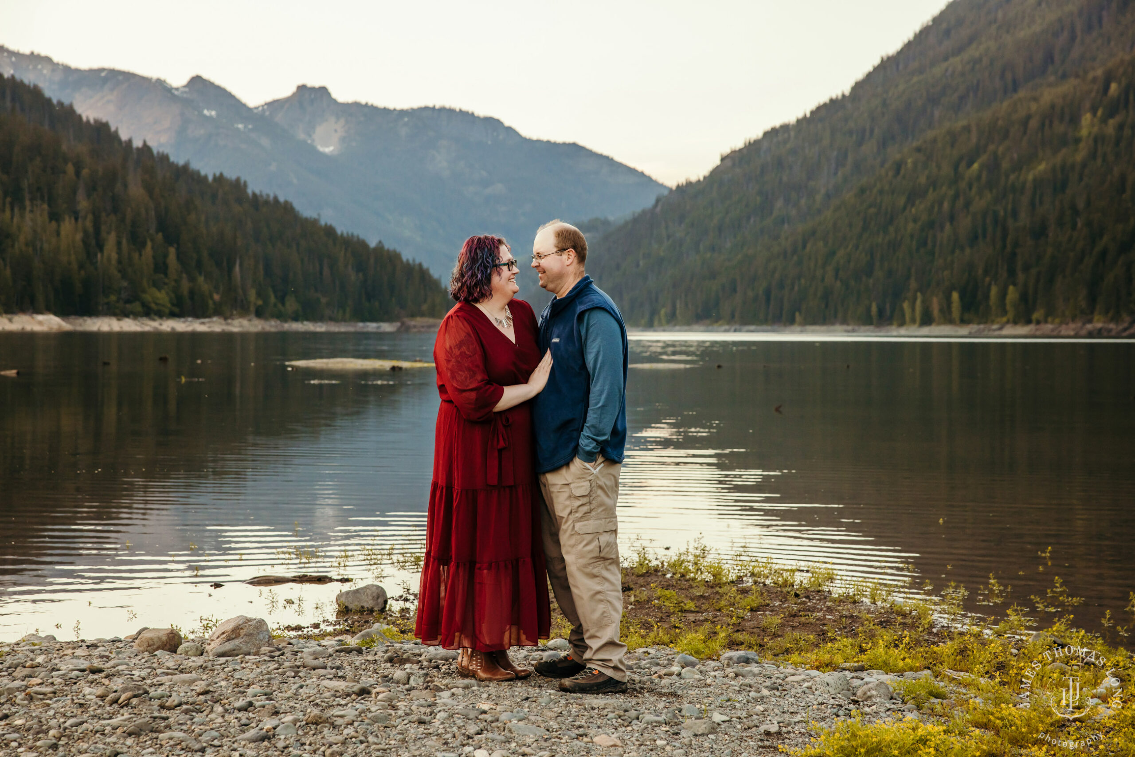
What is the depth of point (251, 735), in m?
5.45
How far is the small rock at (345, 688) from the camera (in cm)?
637.5
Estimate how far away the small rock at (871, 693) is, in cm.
658.6
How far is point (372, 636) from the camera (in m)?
8.11
